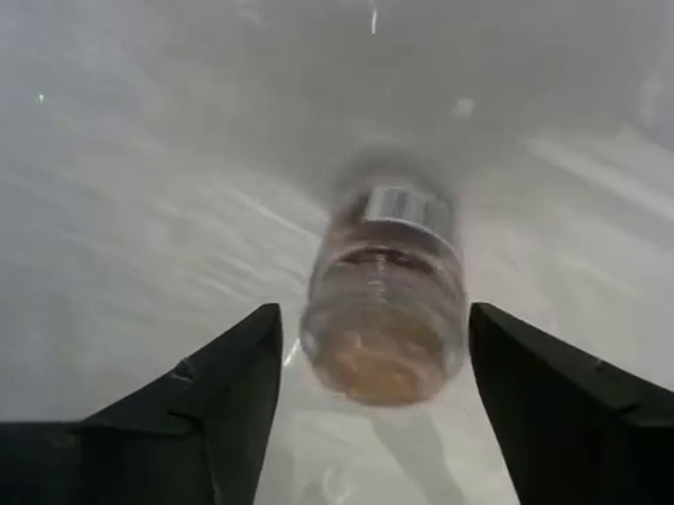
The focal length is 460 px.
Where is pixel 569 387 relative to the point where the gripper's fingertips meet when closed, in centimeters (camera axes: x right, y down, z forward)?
(2.4, 0.3, -3.9)

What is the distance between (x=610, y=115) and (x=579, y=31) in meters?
0.02

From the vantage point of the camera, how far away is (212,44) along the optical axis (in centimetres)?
12.6

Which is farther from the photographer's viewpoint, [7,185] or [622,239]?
[7,185]

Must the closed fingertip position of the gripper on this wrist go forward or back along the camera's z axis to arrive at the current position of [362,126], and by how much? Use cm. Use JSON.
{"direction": "forward", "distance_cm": 2.3}

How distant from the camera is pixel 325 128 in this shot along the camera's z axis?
135mm

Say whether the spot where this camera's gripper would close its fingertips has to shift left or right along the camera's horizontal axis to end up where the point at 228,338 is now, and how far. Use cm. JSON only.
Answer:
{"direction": "left", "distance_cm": 3.2}

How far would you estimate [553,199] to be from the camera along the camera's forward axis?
0.13 metres

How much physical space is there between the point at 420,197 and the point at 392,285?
38mm

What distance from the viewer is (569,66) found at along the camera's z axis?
11.2 centimetres

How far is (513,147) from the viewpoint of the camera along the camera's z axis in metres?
0.13

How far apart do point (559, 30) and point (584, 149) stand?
0.03m

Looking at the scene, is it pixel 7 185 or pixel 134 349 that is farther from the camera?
pixel 134 349

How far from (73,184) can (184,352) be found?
8.9 centimetres

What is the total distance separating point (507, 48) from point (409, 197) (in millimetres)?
46

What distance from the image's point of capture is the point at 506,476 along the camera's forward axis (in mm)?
225

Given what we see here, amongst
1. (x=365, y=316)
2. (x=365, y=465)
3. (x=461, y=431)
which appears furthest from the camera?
(x=365, y=465)

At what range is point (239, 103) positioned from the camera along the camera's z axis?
5.32 inches

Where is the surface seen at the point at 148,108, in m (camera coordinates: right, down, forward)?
(-0.059, -0.045, 0.142)

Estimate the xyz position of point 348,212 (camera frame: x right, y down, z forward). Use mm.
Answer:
(4, -12, 137)

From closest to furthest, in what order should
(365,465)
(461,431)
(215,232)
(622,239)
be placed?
(622,239) → (215,232) → (461,431) → (365,465)

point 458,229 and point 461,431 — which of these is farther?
point 461,431

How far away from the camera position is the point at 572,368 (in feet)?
0.24

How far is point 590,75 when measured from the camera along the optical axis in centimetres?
11.2

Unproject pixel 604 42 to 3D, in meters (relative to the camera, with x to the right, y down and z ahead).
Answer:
(0.064, -0.050, 0.108)

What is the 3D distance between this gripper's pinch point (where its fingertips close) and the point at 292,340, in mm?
93
